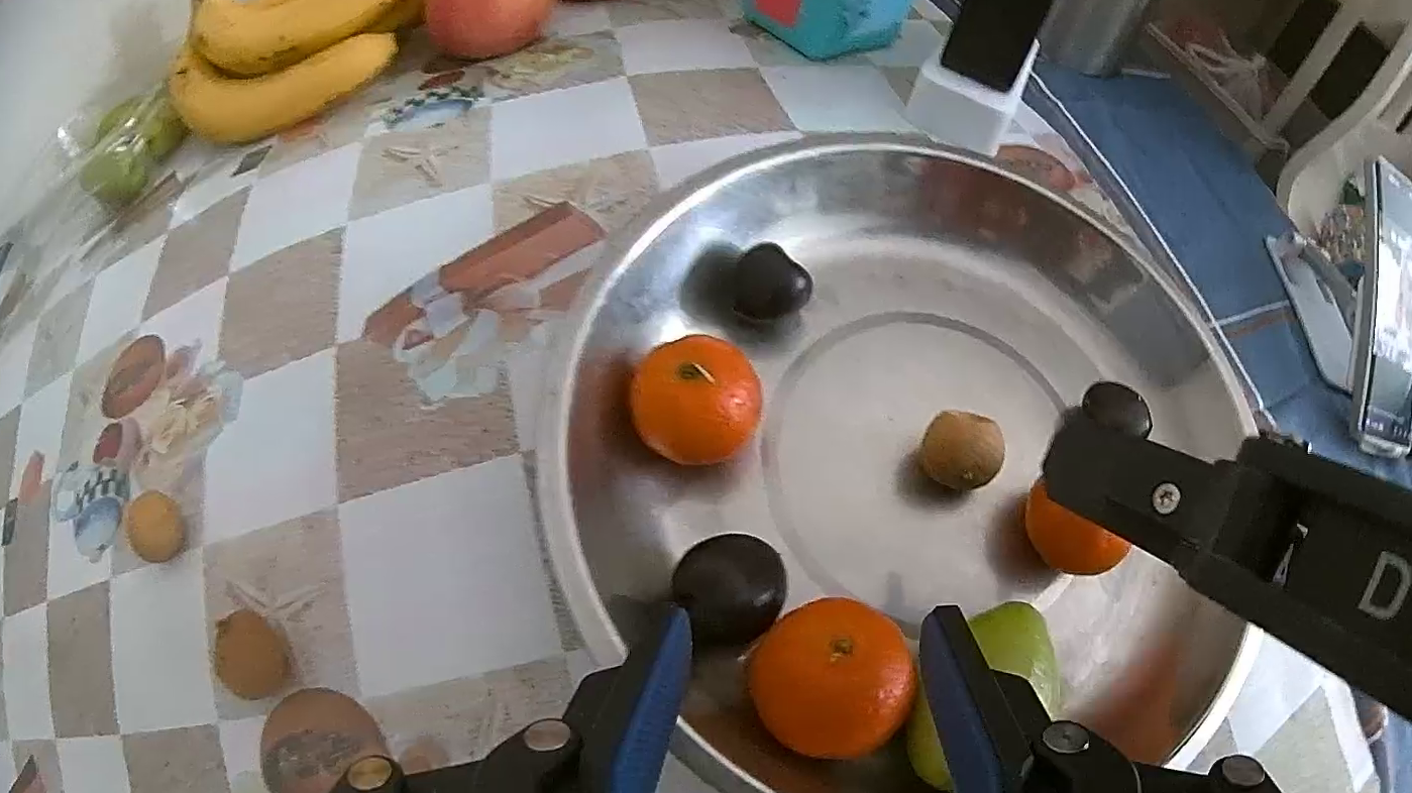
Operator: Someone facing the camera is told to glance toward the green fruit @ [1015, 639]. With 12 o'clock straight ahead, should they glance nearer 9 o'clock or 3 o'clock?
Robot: 9 o'clock
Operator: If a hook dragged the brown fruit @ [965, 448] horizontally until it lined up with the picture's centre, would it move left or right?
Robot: left
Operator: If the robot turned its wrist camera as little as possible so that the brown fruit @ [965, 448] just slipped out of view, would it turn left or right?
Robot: left
